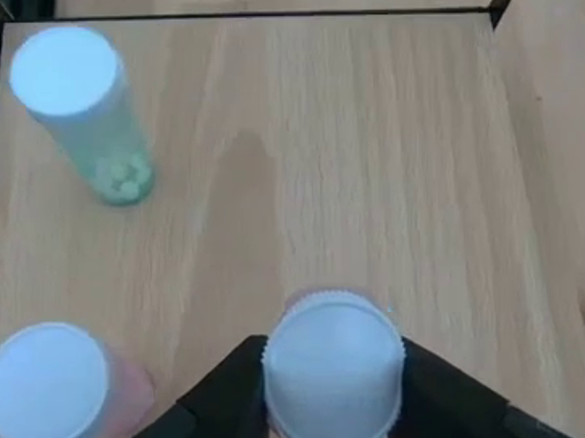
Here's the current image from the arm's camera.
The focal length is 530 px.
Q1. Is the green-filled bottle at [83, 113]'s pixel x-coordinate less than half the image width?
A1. yes

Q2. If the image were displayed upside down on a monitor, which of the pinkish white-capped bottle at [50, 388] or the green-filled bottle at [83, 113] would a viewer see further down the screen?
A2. the green-filled bottle

